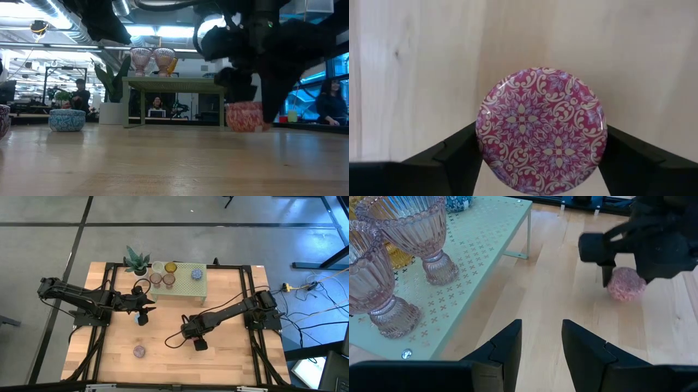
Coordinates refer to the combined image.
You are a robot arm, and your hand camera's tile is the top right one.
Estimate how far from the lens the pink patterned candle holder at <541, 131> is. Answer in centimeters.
Roughly 7.8 centimeters from the viewpoint.
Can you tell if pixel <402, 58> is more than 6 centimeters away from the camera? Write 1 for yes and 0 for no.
1
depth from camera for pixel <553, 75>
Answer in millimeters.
Somewhere near 77 millimeters.
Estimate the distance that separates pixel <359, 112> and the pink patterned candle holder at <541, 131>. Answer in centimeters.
Just about 15.2 centimeters.
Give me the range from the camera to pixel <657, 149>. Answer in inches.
Maybe 2.7 inches.
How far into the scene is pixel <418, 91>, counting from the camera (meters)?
0.131 meters, roughly.
